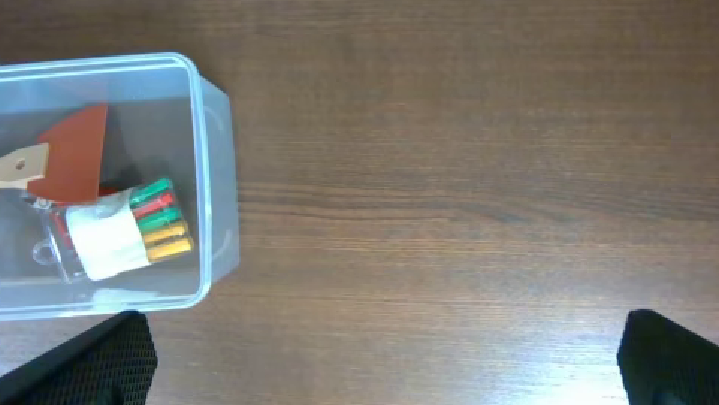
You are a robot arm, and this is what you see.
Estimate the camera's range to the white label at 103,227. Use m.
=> Looks like 0.400 m.
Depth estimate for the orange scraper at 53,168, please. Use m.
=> Looks like 0.426 m.
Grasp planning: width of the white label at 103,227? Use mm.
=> Looks like 52 mm.
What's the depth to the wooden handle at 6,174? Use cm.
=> Around 42.8 cm.
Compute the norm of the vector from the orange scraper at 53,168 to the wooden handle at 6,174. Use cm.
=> roughly 4.4 cm
